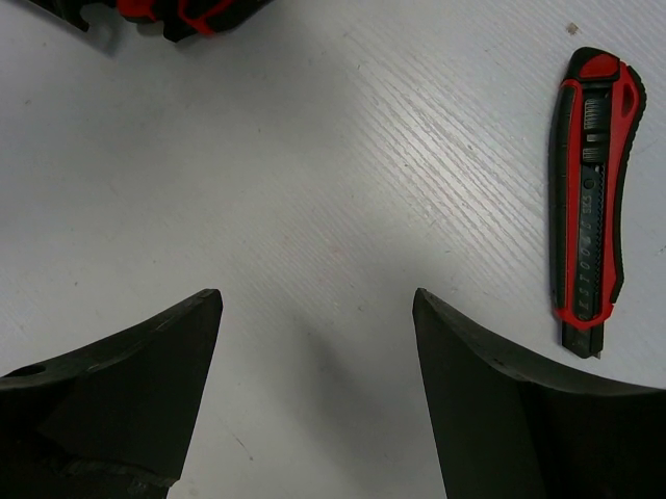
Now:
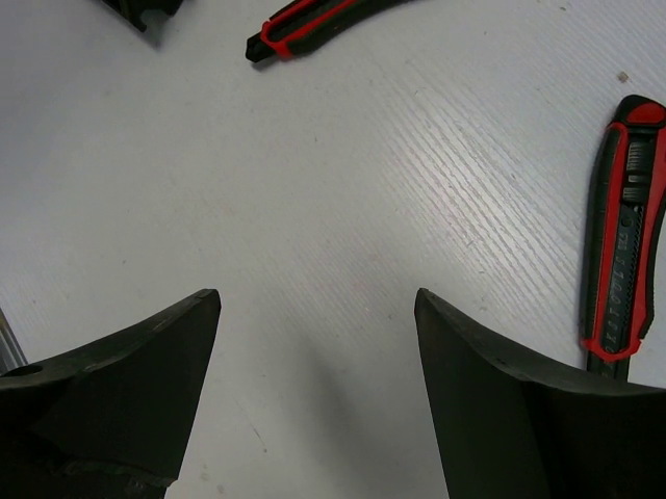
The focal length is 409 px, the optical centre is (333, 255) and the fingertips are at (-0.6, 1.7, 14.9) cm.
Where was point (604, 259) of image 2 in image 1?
[569, 225]
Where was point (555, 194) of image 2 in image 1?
[514, 162]
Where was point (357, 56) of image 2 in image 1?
[291, 34]
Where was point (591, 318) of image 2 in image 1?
[562, 287]
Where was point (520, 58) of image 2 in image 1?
[464, 18]
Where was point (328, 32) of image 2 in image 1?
[251, 5]
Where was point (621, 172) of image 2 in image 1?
[579, 131]
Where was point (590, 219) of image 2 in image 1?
[552, 185]
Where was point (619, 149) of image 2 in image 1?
[575, 107]
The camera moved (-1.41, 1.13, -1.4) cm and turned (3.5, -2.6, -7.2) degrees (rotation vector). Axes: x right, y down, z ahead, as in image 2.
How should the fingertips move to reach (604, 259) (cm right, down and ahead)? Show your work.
In image 1: (569, 225)
Lens distortion: small
Without the rotation = (569, 225) rotated by (-3.5, 2.6, 7.2) degrees = (595, 281)
Parallax in y = 281 - 259 = 22 px
Pixels from centre = 281 - 255 = 26 px
Depth = (focal length * move down - pixels from centre * move ahead) / parallax = (409 * 1.13 - 26 * (-1.4)) / 22 = (462.17 - (-36.4)) / 22 = 498.57 / 22 = 22.7 cm
Right of the camera ~ 15.3 cm
Down from the camera ~ 0.2 cm
From the fingertips = (right, down, depth) - fingertips = (15.3, 0.2, 22.7) - (-0.6, 1.7, 14.9) = (15.9, -1.5, 7.8) cm
Is that point where the fingertips would close? no
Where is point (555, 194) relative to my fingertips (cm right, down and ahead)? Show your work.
In image 1: (514, 162)
Lens distortion: small
Without the rotation = (514, 162) rotated by (-3.5, 2.6, 7.2) degrees = (543, 211)
Parallax in y = 211 - 194 = 17 px
Pixels from centre = 211 - 255 = -44 px
Depth = (focal length * move down - pixels from centre * move ahead) / parallax = (409 * 1.13 - (-44) * (-1.4)) / 17 = (462.17 - 61.6) / 17 = 400.57 / 17 = 23.6 cm
Right of the camera = (x - centre x) * depth / focal length = (555 - 333) * 23.6 / 409 = 12.8 cm
Down from the camera = (y - centre y) * depth / focal length = (194 - 255) * 23.6 / 409 = -3.5 cm
From the fingertips = (right, down, depth) - fingertips = (12.8, -3.5, 23.6) - (-0.6, 1.7, 14.9) = (13.4, -5.2, 8.7) cm
Is that point where the fingertips would close? no
